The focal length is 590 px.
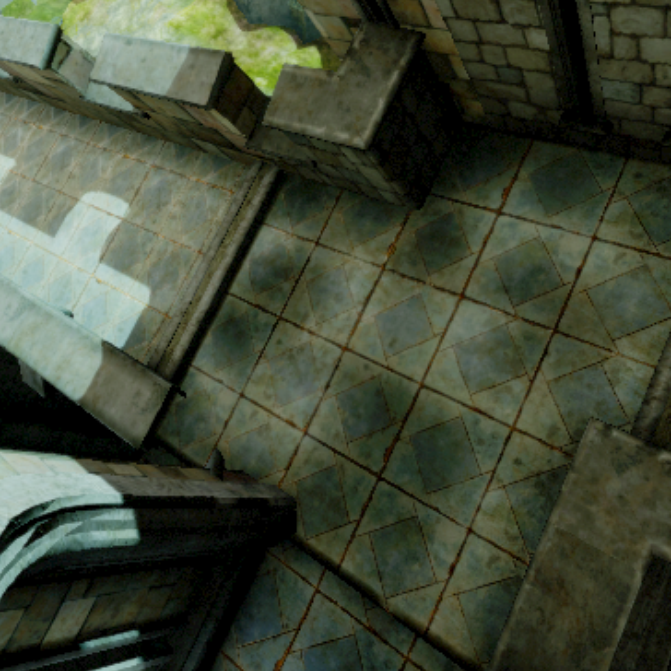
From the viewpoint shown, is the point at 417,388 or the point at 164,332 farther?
the point at 164,332

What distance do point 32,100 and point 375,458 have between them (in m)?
10.2

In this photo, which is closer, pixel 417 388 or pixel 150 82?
pixel 417 388

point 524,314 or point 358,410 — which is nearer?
point 524,314

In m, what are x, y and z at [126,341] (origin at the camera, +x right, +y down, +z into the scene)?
(-2.93, 0.04, 8.52)

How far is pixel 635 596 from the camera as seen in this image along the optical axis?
4323 millimetres

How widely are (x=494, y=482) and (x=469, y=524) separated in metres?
0.45

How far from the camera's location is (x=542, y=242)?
19.0ft

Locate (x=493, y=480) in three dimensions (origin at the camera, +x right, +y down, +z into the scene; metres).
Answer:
(1.46, 1.30, 5.52)

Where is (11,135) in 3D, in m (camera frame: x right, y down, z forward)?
(-6.33, -3.98, 11.53)

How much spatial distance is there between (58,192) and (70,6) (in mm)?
26249

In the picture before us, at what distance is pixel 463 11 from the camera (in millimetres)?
4655

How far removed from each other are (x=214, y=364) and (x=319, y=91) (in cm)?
353

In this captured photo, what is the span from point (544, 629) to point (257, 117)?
5.95 metres

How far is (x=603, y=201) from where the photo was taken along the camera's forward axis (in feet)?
18.4

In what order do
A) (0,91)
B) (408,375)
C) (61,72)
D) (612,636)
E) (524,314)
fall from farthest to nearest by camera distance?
(0,91) > (61,72) > (408,375) > (524,314) > (612,636)

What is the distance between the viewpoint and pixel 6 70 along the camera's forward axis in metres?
9.84

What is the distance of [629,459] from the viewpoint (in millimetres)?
4504

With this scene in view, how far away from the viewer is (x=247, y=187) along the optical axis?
7719mm

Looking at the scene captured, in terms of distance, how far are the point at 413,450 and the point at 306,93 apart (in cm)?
369

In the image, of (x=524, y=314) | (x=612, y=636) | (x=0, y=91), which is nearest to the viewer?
(x=612, y=636)

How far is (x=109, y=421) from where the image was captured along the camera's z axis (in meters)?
7.47

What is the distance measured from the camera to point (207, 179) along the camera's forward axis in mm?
8621
